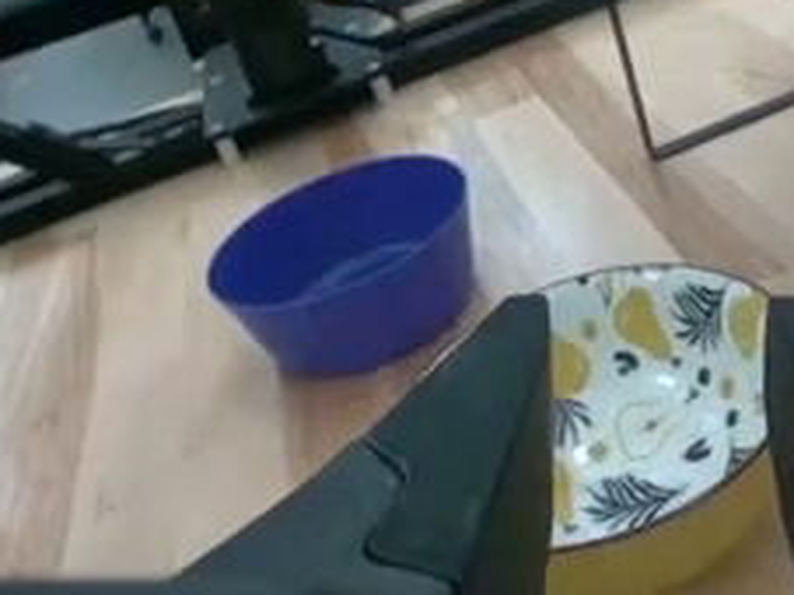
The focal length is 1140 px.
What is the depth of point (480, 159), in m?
0.624
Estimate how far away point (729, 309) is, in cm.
34.8
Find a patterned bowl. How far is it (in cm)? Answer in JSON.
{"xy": [659, 323], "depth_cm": 36.6}
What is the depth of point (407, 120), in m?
0.707
